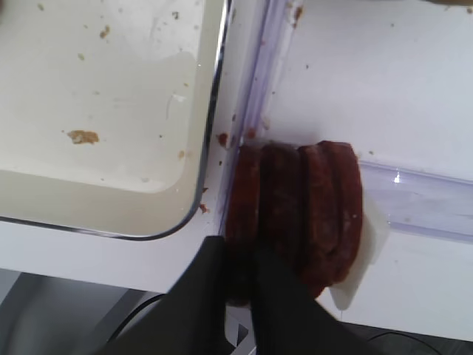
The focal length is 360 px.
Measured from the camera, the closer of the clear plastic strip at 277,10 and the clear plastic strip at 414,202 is the clear plastic strip at 277,10.
